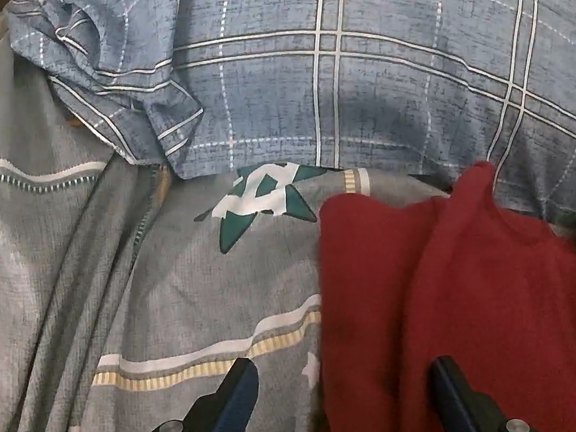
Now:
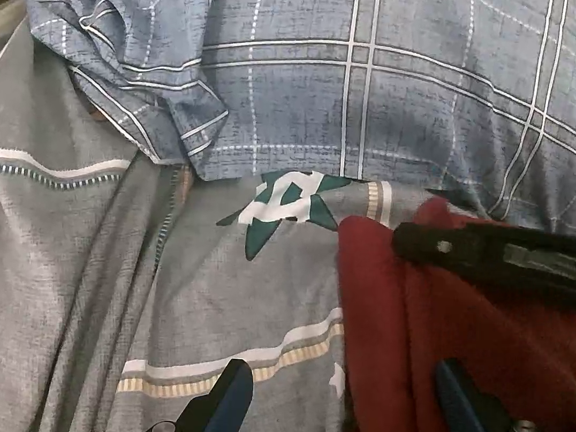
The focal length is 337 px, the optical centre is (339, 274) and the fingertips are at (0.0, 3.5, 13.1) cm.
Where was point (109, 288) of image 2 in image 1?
[86, 285]
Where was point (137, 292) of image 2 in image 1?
[114, 288]
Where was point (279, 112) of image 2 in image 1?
[253, 106]
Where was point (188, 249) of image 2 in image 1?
[164, 245]
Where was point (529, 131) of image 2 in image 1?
[508, 109]
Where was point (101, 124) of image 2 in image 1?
[78, 130]
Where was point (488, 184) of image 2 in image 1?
[470, 167]
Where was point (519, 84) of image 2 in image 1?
[495, 62]
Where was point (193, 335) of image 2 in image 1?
[166, 329]
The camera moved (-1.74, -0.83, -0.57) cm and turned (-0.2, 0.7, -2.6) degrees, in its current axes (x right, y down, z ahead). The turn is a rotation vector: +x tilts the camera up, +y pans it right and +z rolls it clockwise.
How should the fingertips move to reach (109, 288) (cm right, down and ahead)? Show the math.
In image 1: (86, 285)
Lens distortion: too large to triangulate
Depth by eye ≈ 15.3 cm
Right of the camera ≈ -12.6 cm
Down from the camera ≈ 0.8 cm
From the fingertips = (right, down, depth) - fingertips = (-12.6, 0.8, 15.3) - (0.0, 3.5, 13.1) = (-12.6, -2.7, 2.2) cm
Between the fingers? no
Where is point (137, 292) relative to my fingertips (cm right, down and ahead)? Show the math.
In image 1: (114, 288)
Lens distortion: too large to triangulate
Depth by eye ≈ 16.6 cm
Right of the camera ≈ -11.4 cm
Down from the camera ≈ 1.0 cm
From the fingertips = (right, down, depth) - fingertips = (-11.4, 1.0, 16.6) - (0.0, 3.5, 13.1) = (-11.4, -2.5, 3.5) cm
Between the fingers? no
